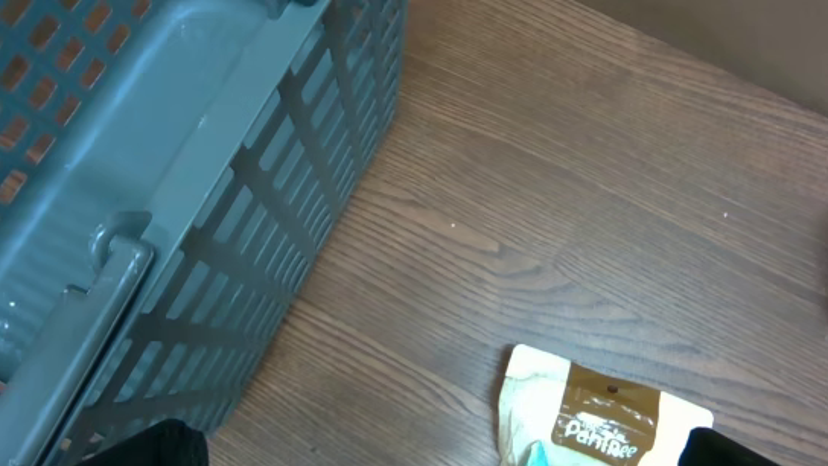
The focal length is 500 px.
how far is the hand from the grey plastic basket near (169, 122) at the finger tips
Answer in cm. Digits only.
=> 43.8
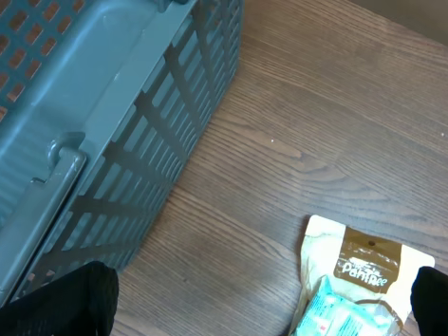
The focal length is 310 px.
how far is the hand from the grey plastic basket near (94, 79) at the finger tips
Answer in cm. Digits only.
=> 43.6
